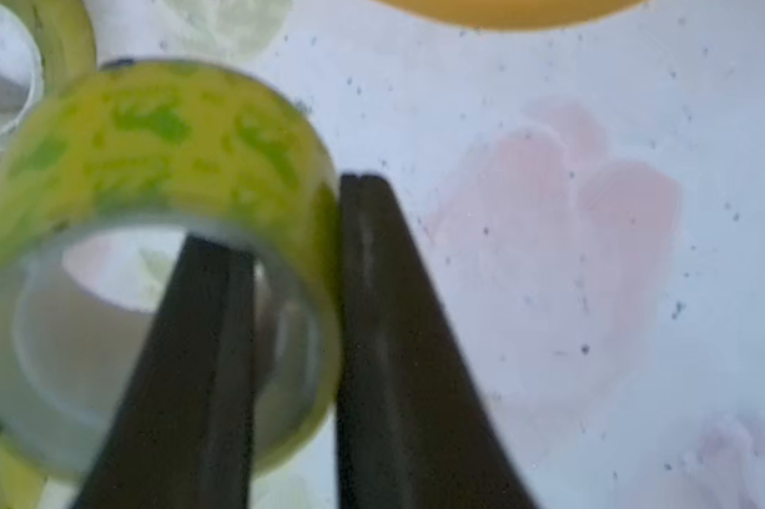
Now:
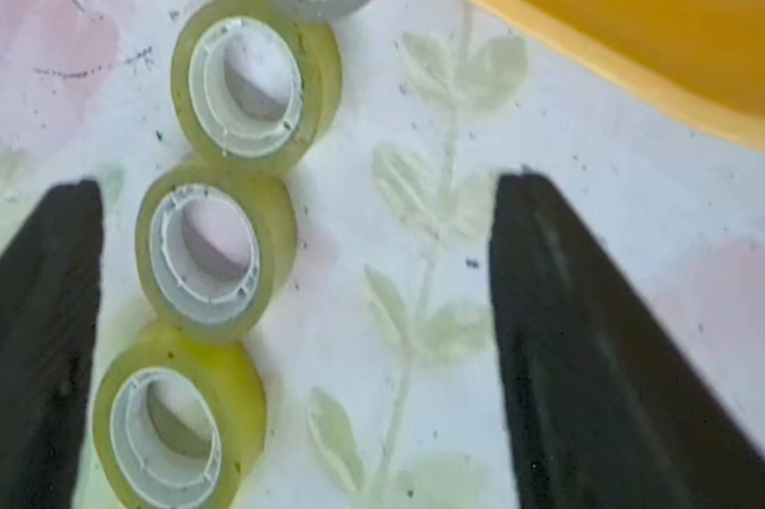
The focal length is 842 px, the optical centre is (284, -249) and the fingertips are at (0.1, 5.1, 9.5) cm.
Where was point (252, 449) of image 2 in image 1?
[23, 493]
